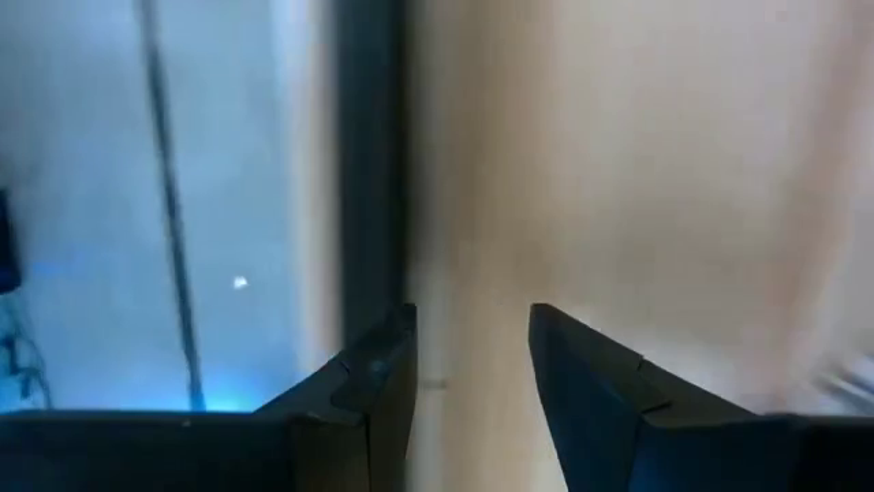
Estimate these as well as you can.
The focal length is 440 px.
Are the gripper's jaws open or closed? Open
The point at pixel (370, 152): how far in front of the fingers, along the direction the hand points, in millimetres? 20
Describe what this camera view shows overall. Two dark gripper fingers reach up from the bottom of a blurry view. A pale, wood-toned surface fills the right side, and a dark vertical strip separates it from a grey-blue area on the left. A thin dark line runs down the grey-blue area, which has a bright blue glow near the bottom.
In the wrist camera image, what side-to-side and up-down translation aligns the tool tip with the point at pixel (370, 152), in millimetres? Count right and down as positive. [-28, -40]
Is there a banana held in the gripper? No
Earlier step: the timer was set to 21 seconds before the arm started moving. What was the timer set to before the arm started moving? 21 seconds
